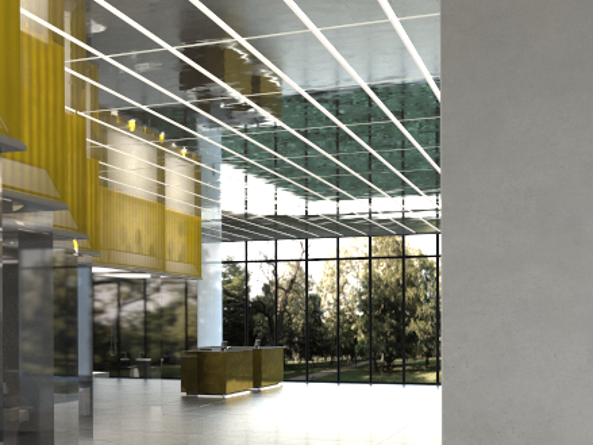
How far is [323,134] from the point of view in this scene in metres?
23.0

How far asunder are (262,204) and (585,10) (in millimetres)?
26251

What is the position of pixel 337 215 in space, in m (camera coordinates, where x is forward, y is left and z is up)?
(40.42, -1.17, 0.19)

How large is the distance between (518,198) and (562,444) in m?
1.92

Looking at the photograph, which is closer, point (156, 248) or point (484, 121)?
point (484, 121)

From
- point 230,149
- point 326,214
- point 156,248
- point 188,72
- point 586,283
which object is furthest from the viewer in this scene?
point 326,214

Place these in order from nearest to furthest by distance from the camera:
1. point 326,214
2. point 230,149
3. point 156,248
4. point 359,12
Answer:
point 359,12, point 230,149, point 156,248, point 326,214

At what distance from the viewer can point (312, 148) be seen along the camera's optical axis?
2471 centimetres

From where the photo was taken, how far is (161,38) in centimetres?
1466

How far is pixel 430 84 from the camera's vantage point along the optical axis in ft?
62.3

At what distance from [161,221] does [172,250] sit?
218cm

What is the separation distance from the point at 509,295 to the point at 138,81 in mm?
8354

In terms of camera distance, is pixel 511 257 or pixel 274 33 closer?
pixel 511 257

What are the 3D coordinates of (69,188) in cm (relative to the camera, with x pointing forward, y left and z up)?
(1892, 352, 60)

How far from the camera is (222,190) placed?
3176 cm

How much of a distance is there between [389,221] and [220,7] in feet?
98.4

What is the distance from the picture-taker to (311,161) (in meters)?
26.7

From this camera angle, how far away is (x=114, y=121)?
20.2 meters

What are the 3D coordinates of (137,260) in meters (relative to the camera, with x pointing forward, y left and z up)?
(32.03, 4.13, -0.97)

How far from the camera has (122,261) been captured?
30835 mm

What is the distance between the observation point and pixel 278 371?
4730 centimetres

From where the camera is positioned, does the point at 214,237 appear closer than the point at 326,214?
No

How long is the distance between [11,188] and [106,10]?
87.1 inches
